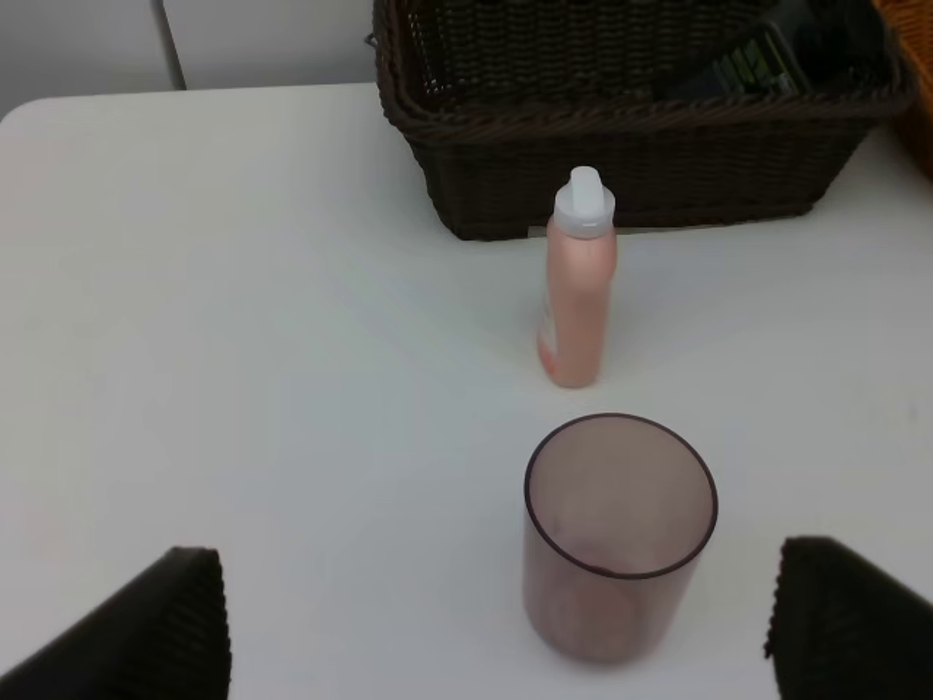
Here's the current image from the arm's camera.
**If the gripper fingers can only open to 5 cm, is the pink bottle too wide to fit between them?
(1) Yes
(2) No**
2

**In the image, does the pink bottle appear up or down from the dark basket @ 506,94?
(1) down
(2) up**
1

**Determine whether the cup is down or up from the pink bottle in the image.
(1) up
(2) down**
2

**Please say which way the cup must be moved horizontally for it to be centred in this photo.
(1) left
(2) right**
1

**would the dark basket @ 506,94 travel farther from the camera or closer to it on its way to the pink bottle?
(1) farther
(2) closer**
2

**From where the camera sits, is the cup farther or closer than the dark basket @ 506,94?
(1) closer
(2) farther**
1

